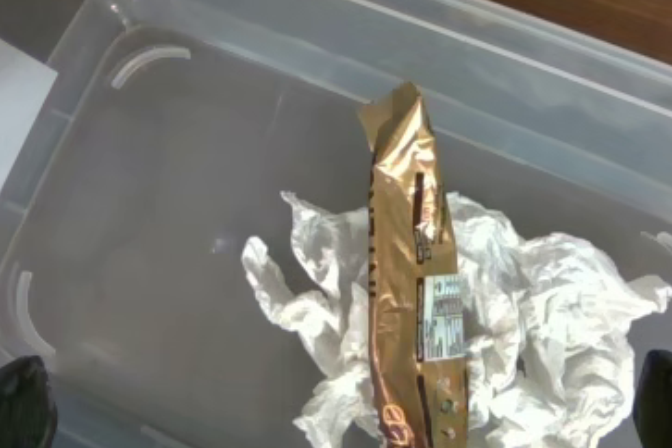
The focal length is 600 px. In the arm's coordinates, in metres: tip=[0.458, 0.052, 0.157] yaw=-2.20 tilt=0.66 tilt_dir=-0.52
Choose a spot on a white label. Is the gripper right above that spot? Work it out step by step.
White label: at (445, 345)
Where the gripper would land: (374, 338)
Error right in the image: about 0.024 m
Error up in the image: about -0.002 m
Image right, in the arm's axes = (cos(yaw), sin(yaw)) = (cos(-2.20), sin(-2.20)) = (-0.589, -0.808)
Image up, in the arm's axes = (-sin(yaw), cos(yaw)) = (0.808, -0.589)
Move = error right * image right + error up * image up = 0.024 * (-0.589, -0.808) + (-0.002) * (0.808, -0.589) = (-0.016, -0.018) m
New position = tip + move = (0.458, 0.052) + (-0.016, -0.018) = (0.442, 0.034) m
Length of the move = sqrt((-0.016)^2 + (-0.018)^2) = 0.024 m
Lined up (within 0.02 m)? 0.024 >= 0.02, so no
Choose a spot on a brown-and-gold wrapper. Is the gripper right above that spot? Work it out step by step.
Brown-and-gold wrapper: at (415, 321)
Where the gripper would land: (374, 338)
Error right in the image: about 0.014 m
Error up in the image: about 0.006 m
Image right, in the arm's axes = (cos(yaw), sin(yaw)) = (cos(-2.20), sin(-2.20)) = (-0.589, -0.808)
Image up, in the arm's axes = (-sin(yaw), cos(yaw)) = (0.808, -0.589)
Move = error right * image right + error up * image up = 0.014 * (-0.589, -0.808) + 0.006 * (0.808, -0.589) = (-0.003, -0.015) m
New position = tip + move = (0.458, 0.052) + (-0.003, -0.015) = (0.455, 0.037) m
Length of the move = sqrt((-0.003)^2 + (-0.015)^2) = 0.015 m
Lined up (within 0.02 m)? 0.015 < 0.02, so yes
